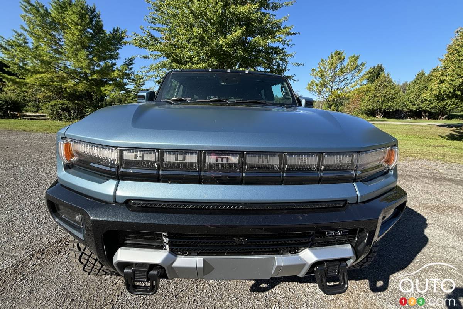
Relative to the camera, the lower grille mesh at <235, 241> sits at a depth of 153.4 cm.
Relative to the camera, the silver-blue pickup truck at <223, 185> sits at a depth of 149.6 cm.
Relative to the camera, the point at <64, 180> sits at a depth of 162.4 cm.
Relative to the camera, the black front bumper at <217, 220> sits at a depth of 144.5 cm.
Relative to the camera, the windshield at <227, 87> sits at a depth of 281.8 cm.
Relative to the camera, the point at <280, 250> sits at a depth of 158.7 cm.
